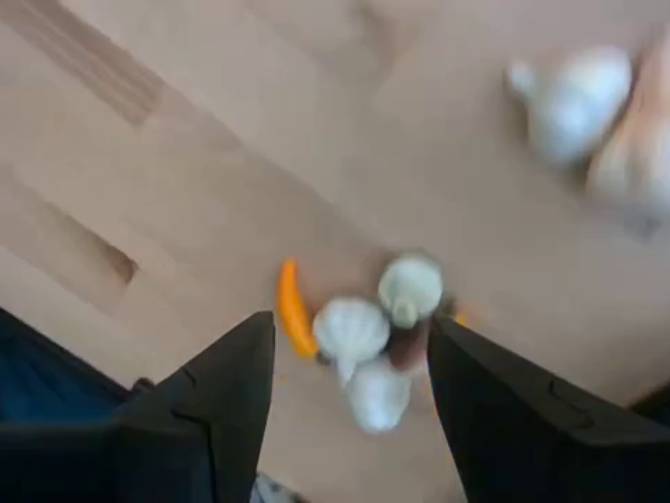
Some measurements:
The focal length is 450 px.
Q1. What's the range from the camera to the spot at (328, 175)?
1) 12.8 cm 2) 48.6 cm 3) 20.0 cm 4) 31.2 cm
A1. 3)

Q2. What's the range from the camera to the spot at (552, 393)?
1) 2.1 cm 2) 4.7 cm 3) 3.1 cm 4) 7.0 cm
A2. 4)

Q3. What's the range from the camera to the spot at (563, 218)?
1) 19.3 cm 2) 37.9 cm 3) 9.8 cm
A3. 1)

Q4. What's the range from the camera to the spot at (316, 115)?
1) 8.7 cm 2) 19.0 cm
A4. 2)

Q5. What's the range from the camera to the spot at (483, 425)?
1) 11.3 cm 2) 8.1 cm
A5. 2)

Q6. What's the range from the camera to the spot at (288, 252)?
1) 15.6 cm 2) 22.0 cm
A6. 2)

Q7. What's the depth of the spot at (303, 252) in this frame?
1) 21.8 cm 2) 35.6 cm 3) 58.0 cm
A7. 1)

